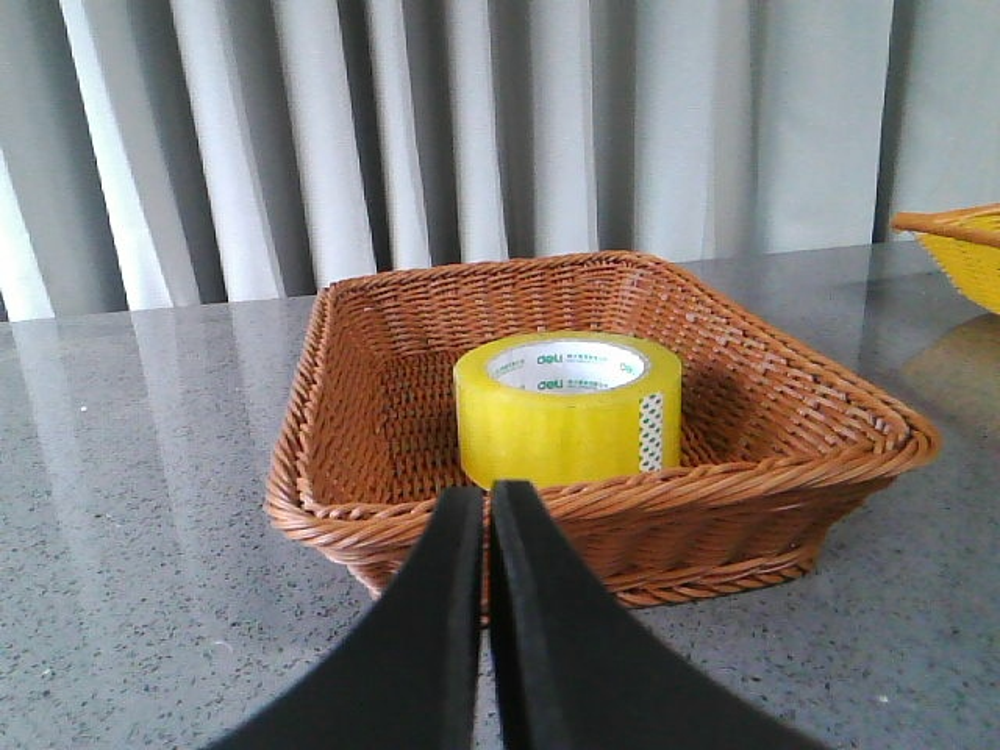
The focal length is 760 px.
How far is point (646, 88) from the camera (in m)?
0.74
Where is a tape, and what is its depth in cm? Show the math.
Pixel: (560, 407)
Edges: (458, 417), (678, 397)
Span in the image = √((678 - 458)² + (417 - 397)²) = 221 px
Real span ≈ 10.2 cm
Depth = focal length × real span / span in the image = 760 × 10.2 / 221 = 35.1 cm
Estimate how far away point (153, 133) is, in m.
0.71
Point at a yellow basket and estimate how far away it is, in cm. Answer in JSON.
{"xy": [960, 238], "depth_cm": 55.8}
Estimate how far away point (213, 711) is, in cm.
25.9
